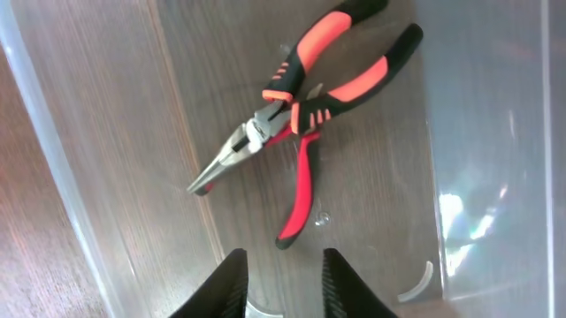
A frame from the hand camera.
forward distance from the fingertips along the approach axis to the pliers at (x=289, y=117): 8.8 centimeters
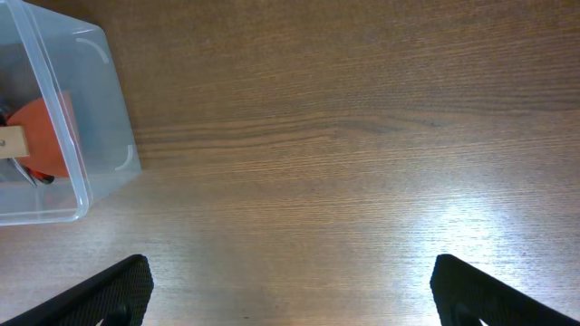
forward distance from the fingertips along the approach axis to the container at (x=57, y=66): 17.4 centimeters
